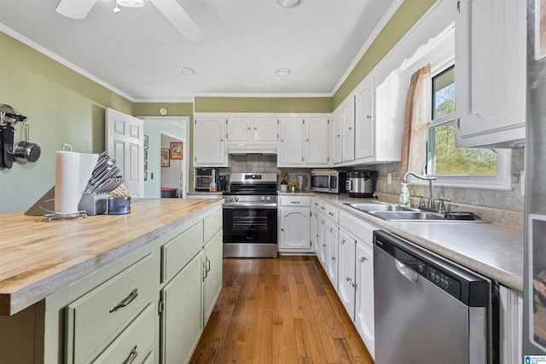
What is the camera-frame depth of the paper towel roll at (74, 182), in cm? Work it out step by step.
Opposite edges: (71, 151), (71, 214)
True size parallel to the image plane ≈ 27.9 cm
Size in the image = 214 - 151 = 63 px
Focal length ≈ 250 px
Distance from the camera = focal length × true size / size in the image = 250 × 27.9 / 63 = 110.7 cm
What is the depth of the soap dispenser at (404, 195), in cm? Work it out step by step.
Opposite edges: (404, 182), (404, 206)
True size parallel to the image plane ≈ 18.5 cm
Size in the image = 206 - 182 = 24 px
Distance from the camera = focal length × true size / size in the image = 250 × 18.5 / 24 = 192.7 cm
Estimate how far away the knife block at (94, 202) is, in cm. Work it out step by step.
Opposite edges: (78, 205), (107, 205)
True size parallel to the image plane ≈ 14.3 cm
Size in the image = 107 - 78 = 29 px
Distance from the camera = focal length × true size / size in the image = 250 × 14.3 / 29 = 123.3 cm
